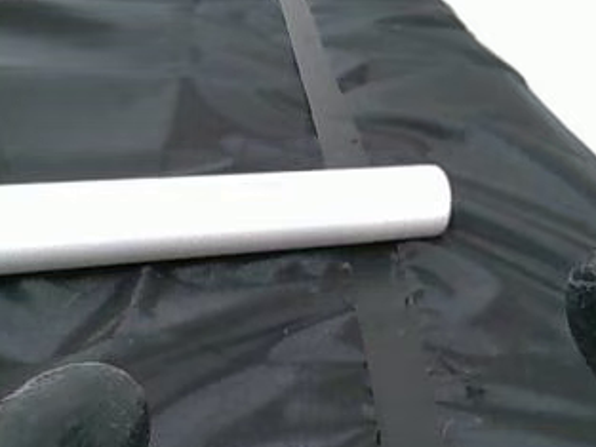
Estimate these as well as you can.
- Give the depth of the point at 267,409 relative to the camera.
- About 193 millimetres.
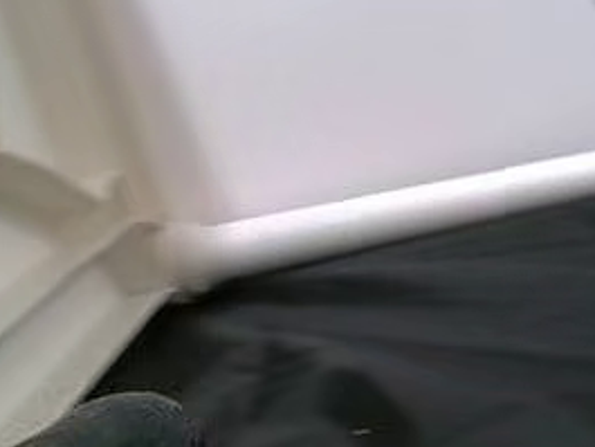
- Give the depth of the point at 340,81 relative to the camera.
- About 536 millimetres.
